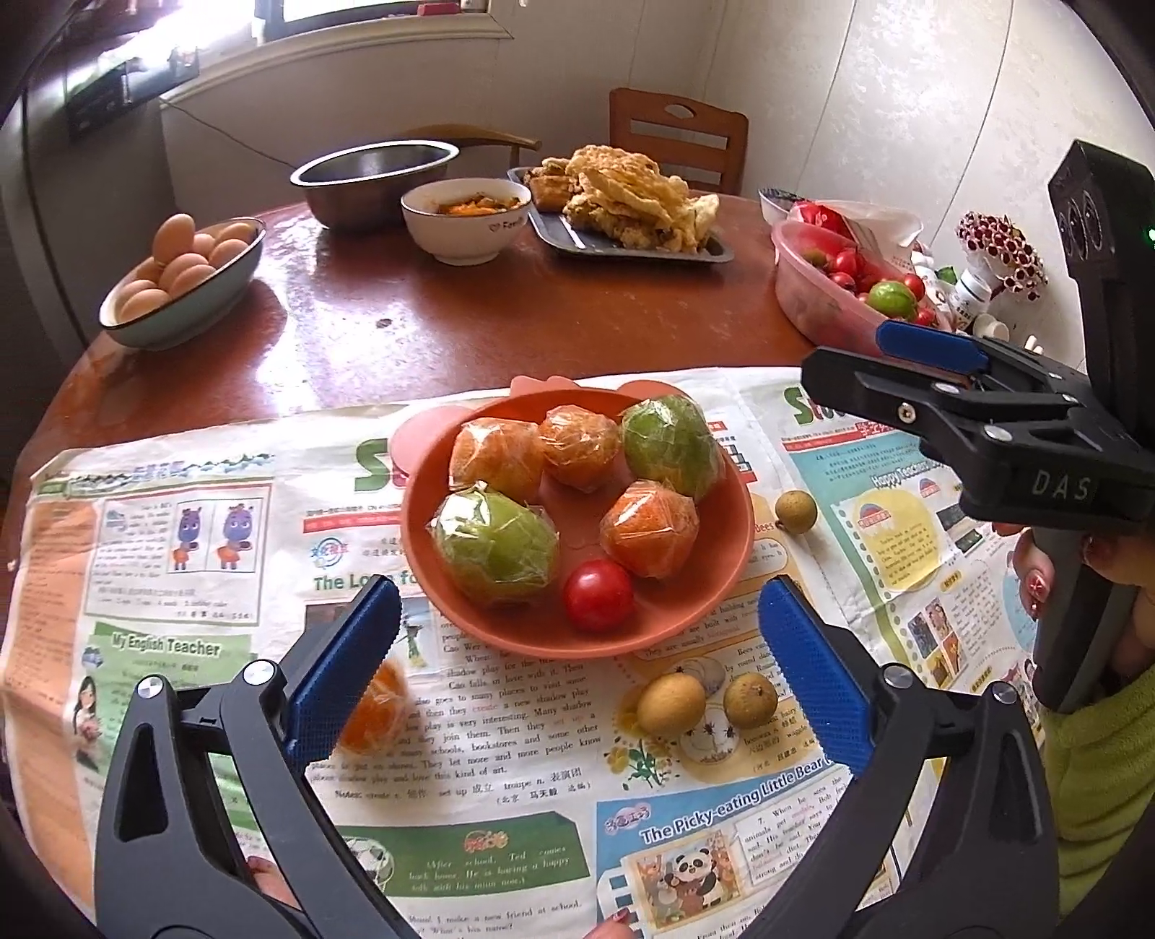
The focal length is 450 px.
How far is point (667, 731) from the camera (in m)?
0.144
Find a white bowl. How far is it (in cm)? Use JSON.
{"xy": [455, 239], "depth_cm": 31.4}
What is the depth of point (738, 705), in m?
0.151
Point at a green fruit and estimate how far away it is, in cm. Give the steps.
Location: (668, 441)
Edge pixels: (646, 400), (695, 501)
Span in pixels = √((695 - 646)² + (501 - 400)²) = 112 px
True span ≈ 5.1 cm
Distance = focal length · true span / span in pixels = 450 · 5.1 / 112 = 20.5 cm
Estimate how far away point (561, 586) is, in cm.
18.6
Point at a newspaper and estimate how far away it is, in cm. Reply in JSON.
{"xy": [523, 807], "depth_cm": 13.0}
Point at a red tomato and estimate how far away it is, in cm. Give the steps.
Location: (599, 588)
Edge pixels: (564, 604), (631, 587)
Span in pixels = √((631 - 564)² + (604 - 587)²) = 69 px
True span ≈ 2.7 cm
Distance = focal length · true span / span in pixels = 450 · 2.7 / 69 = 17.6 cm
